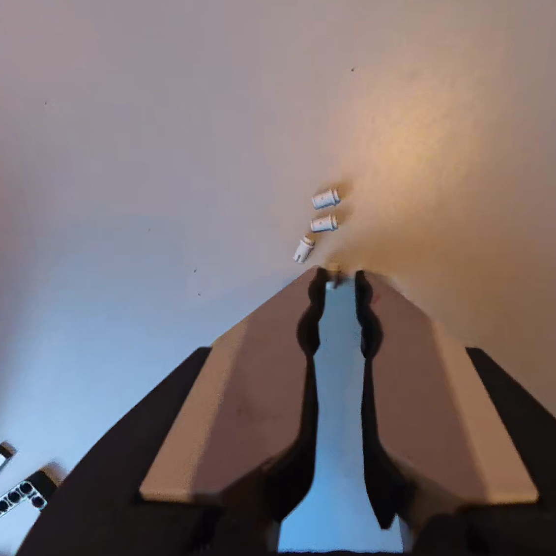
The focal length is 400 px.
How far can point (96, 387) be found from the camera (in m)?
0.185

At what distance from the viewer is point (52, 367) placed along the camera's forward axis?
189mm

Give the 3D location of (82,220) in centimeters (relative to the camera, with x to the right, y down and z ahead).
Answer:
(-7.5, -2.1, 17.7)

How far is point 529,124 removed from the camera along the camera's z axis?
131 millimetres

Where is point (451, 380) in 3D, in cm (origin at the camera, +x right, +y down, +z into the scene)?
(3.8, 2.2, 7.9)

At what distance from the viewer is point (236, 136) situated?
158mm

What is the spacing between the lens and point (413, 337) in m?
0.093

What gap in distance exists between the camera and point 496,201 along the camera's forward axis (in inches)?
5.37

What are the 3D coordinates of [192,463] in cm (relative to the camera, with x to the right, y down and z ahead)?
(-1.4, 3.3, 7.0)

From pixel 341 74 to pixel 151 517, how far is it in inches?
5.68

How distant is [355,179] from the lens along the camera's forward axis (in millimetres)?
149

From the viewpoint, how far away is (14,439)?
198 millimetres

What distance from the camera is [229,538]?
0.186ft
